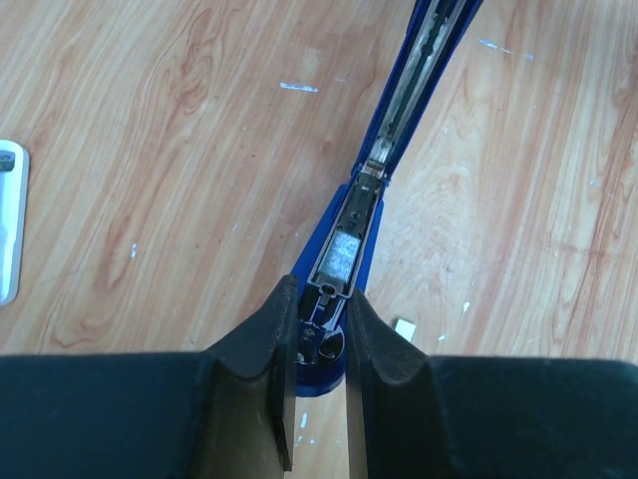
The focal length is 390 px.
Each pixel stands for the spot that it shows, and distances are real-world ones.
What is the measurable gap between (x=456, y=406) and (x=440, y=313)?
23.2 cm

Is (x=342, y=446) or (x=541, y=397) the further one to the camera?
(x=342, y=446)

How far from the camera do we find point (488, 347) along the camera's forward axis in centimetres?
25.0

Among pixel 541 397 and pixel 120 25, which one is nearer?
pixel 541 397

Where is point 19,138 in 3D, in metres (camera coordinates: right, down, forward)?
(-0.206, -0.071, 0.259)

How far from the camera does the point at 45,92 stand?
10.42 inches

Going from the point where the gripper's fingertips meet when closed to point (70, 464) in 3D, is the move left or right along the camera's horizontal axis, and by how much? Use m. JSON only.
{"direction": "left", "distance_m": 0.018}

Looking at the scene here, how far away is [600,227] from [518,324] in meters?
0.091

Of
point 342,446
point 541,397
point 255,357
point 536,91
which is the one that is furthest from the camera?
point 536,91

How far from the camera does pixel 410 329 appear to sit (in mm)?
248

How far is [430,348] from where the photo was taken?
9.77 inches

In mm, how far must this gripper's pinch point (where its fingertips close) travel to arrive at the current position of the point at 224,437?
106

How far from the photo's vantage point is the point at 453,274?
0.256 meters

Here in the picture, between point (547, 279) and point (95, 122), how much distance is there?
324mm

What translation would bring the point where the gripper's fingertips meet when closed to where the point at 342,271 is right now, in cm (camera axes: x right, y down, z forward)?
(0.7, -0.8, -0.5)

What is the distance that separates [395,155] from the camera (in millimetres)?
197

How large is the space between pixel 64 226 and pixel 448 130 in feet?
0.872

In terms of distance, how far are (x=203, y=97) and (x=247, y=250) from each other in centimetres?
11.2

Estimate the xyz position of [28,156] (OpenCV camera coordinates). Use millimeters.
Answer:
(-197, -58, 256)

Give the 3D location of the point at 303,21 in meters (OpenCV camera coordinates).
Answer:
(-0.016, -0.161, 0.281)

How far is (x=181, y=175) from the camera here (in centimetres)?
26.0

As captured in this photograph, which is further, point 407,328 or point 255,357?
point 407,328

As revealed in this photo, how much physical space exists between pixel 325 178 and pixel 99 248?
0.154 meters

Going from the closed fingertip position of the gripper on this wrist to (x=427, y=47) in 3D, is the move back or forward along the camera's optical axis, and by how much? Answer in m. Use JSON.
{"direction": "forward", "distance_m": 0.019}

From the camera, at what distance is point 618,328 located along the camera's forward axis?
0.255 metres

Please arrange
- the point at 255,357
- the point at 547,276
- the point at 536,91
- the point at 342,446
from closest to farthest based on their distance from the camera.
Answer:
1. the point at 255,357
2. the point at 342,446
3. the point at 547,276
4. the point at 536,91

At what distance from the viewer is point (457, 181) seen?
26.6cm
